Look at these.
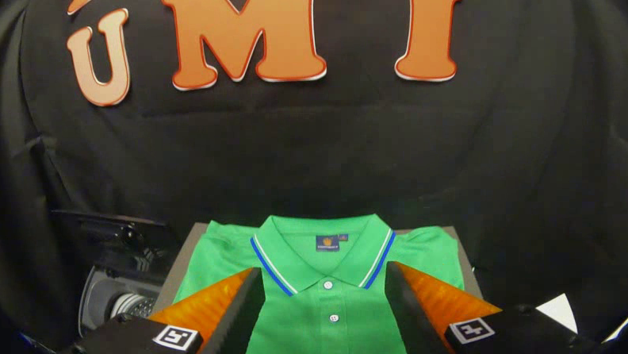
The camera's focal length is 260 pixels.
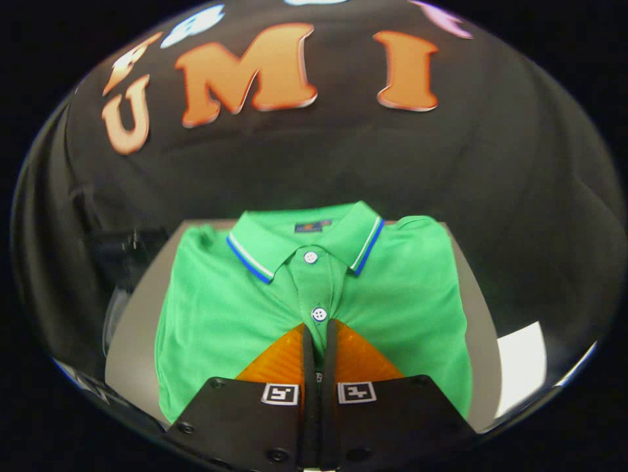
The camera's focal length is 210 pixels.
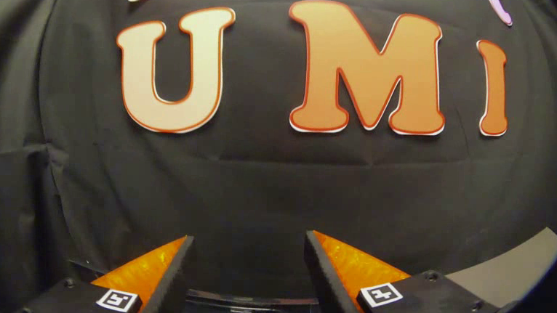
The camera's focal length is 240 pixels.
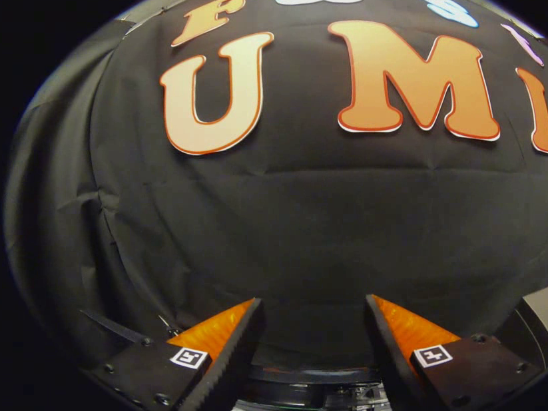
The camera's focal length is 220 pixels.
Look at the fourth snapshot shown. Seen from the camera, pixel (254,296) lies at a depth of 580 millimeters.
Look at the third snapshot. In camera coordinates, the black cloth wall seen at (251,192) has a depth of 541 millimeters.
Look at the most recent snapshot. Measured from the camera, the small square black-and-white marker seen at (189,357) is 66 millimeters away.
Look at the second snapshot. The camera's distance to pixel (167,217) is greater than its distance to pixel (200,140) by 246 millimeters.
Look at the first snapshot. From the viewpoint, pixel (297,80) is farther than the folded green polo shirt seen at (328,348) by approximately 360 millimeters.
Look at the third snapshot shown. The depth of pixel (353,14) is 434 millimeters.
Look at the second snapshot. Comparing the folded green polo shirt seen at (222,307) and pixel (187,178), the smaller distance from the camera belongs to the folded green polo shirt seen at (222,307).
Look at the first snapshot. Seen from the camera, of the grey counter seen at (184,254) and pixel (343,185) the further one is pixel (343,185).
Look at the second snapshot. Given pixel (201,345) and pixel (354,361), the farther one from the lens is pixel (201,345).
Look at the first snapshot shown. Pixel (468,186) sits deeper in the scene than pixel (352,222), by 395 millimeters.
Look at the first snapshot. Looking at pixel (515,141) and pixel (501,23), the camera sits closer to pixel (501,23).
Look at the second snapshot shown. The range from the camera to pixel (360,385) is 65 millimeters.
